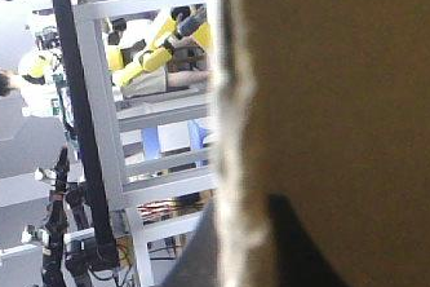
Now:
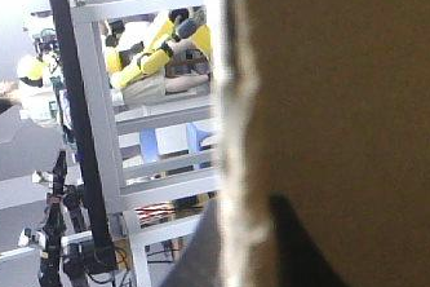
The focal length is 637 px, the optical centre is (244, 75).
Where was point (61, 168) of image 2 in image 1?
[63, 165]
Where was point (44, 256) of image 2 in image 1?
[47, 253]
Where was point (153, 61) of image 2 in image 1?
[154, 58]
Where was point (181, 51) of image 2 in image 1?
[183, 48]
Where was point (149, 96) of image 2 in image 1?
[150, 93]
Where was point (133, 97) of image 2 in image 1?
[135, 94]
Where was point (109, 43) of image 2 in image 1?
[111, 41]
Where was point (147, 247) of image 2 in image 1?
[150, 244]
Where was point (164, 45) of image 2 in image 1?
[166, 43]
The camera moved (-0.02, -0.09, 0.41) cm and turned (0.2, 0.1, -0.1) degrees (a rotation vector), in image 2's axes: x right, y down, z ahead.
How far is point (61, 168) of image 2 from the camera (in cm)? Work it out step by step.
Same point in image 1: (63, 165)
Lens distortion: small
Corrected for the turn = (63, 165) rotated by (-0.2, -0.1, 0.1) degrees = (62, 167)
Disparity in x = 62 - 61 = 1 px, too small to triangulate
Depth ≈ 241.9 cm
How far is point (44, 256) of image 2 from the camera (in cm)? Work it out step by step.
Same point in image 1: (47, 253)
Lens distortion: small
Corrected for the turn = (47, 253) rotated by (-0.2, -0.1, 0.1) degrees = (45, 255)
Disparity in x = 45 - 44 = 1 px, too small to triangulate
Depth ≈ 185.3 cm
